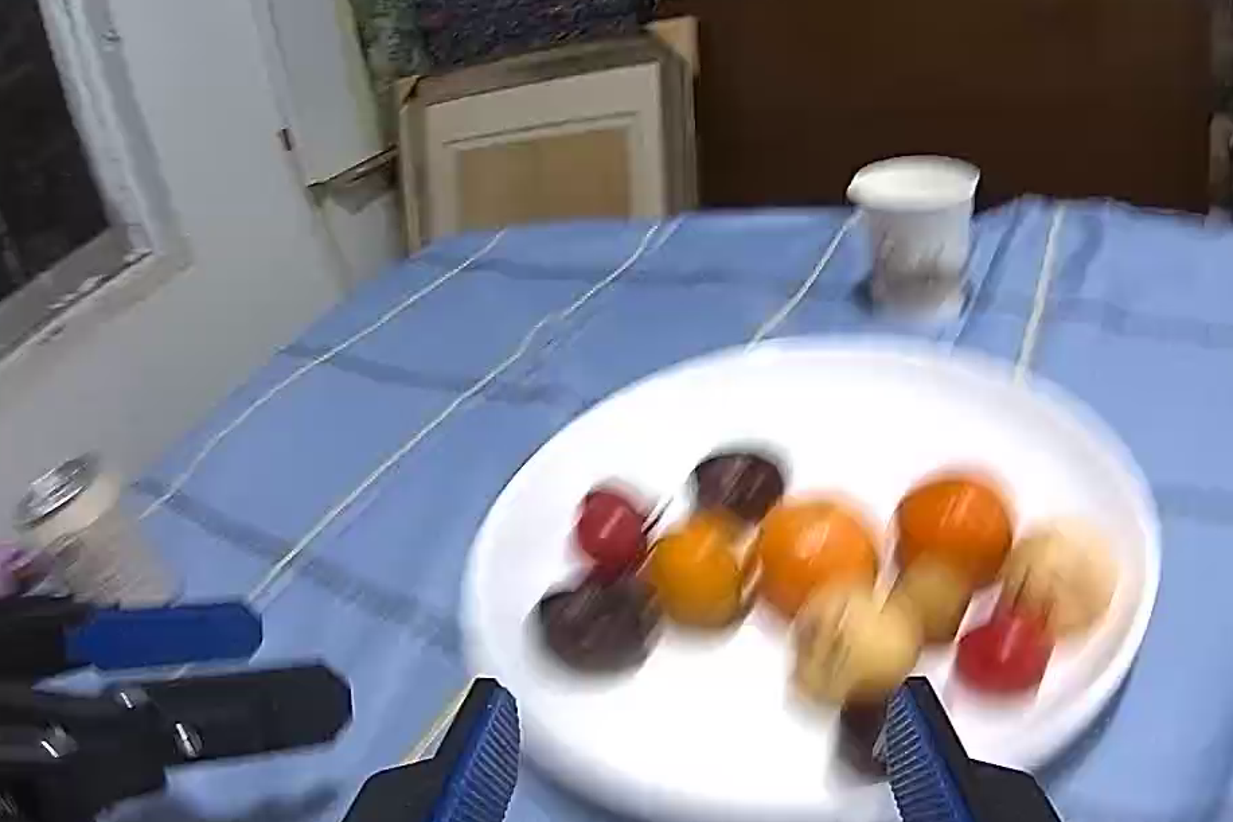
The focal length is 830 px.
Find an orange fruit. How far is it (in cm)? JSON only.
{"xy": [958, 519], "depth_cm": 27.7}
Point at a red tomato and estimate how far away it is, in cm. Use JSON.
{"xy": [1003, 653], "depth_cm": 24.2}
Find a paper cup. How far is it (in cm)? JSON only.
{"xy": [913, 203], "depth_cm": 42.2}
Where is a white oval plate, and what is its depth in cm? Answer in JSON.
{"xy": [703, 737], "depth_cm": 26.6}
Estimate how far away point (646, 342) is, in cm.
50.9
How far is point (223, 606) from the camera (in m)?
0.210
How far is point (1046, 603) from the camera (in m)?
0.251
